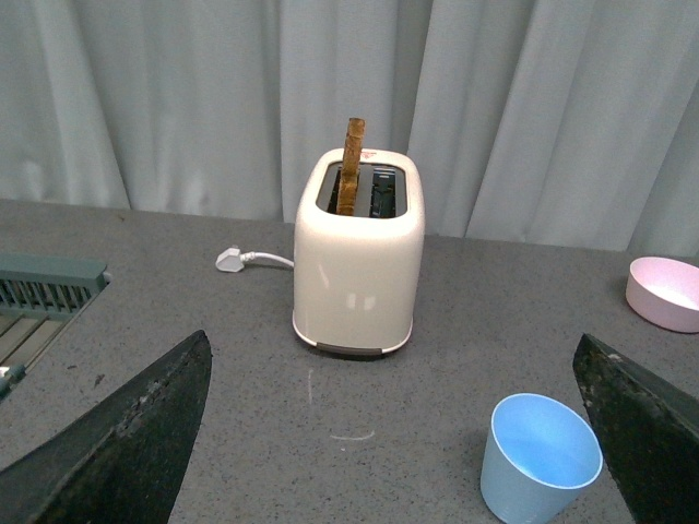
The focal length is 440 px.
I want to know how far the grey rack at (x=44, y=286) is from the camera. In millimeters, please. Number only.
590
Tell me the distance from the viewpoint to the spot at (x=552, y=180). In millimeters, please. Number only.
666
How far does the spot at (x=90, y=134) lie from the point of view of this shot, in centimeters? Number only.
67.7
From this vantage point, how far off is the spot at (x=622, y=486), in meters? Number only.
0.085
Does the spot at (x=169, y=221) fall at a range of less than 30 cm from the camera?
nope
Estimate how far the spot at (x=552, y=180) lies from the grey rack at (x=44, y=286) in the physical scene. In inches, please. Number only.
29.5
